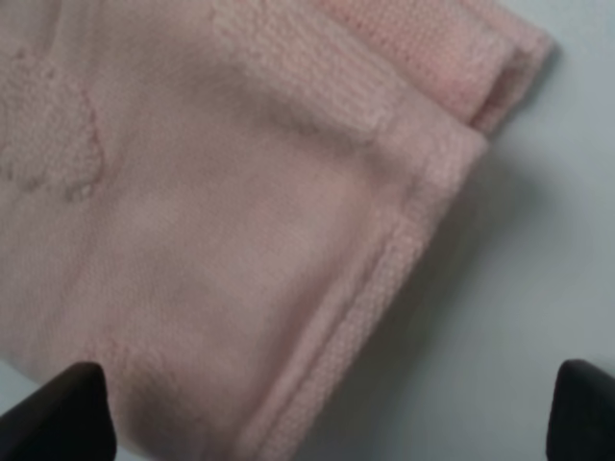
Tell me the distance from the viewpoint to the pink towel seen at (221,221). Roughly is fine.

Around 121 mm

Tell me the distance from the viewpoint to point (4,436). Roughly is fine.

Around 89 mm

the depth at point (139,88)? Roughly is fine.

Around 119 mm

